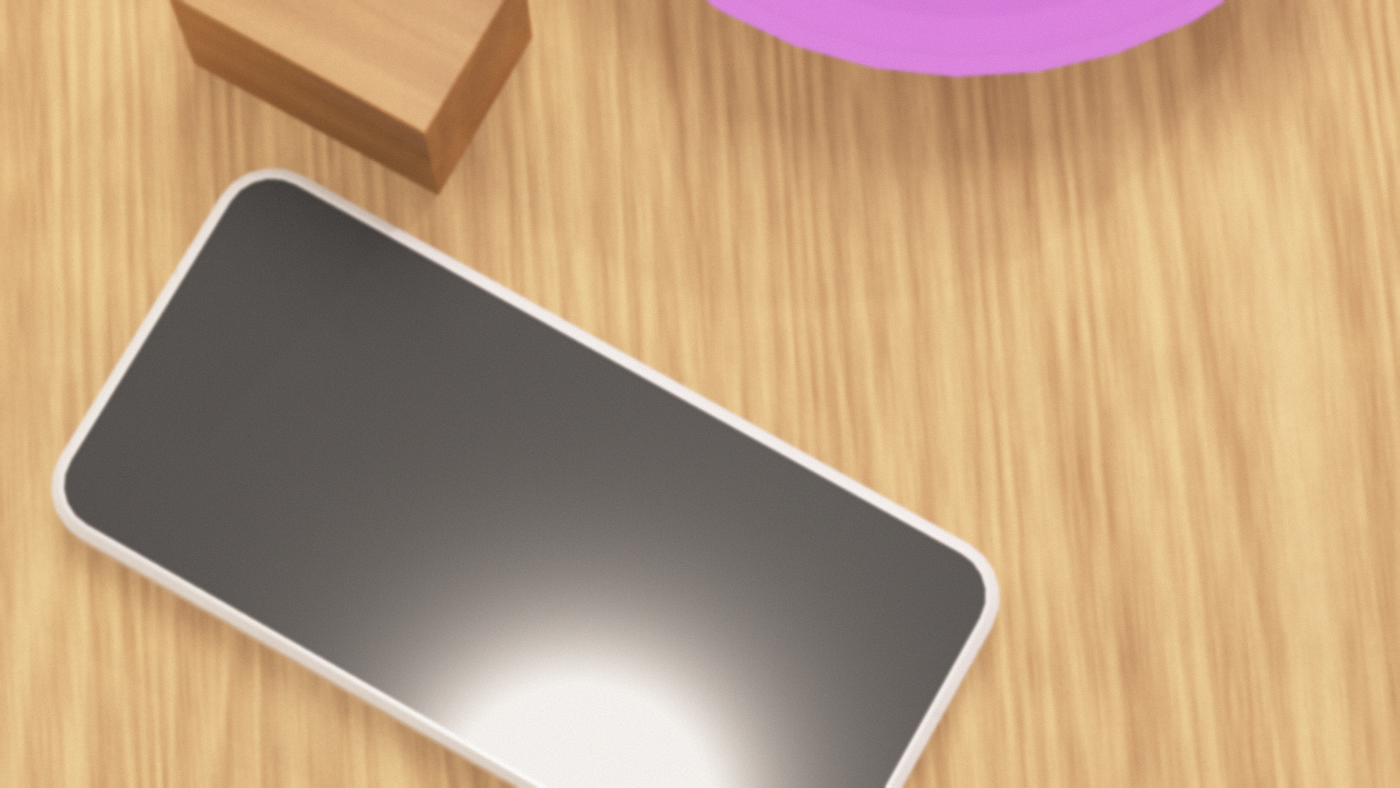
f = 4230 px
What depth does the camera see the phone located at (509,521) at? around 67.9 centimeters
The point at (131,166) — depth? around 70.1 centimeters
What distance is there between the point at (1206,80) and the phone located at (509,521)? around 13.8 centimeters
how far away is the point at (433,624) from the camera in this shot around 67.5 centimeters
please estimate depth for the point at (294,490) around 68.0 centimeters
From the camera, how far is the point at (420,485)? around 68.0 centimeters
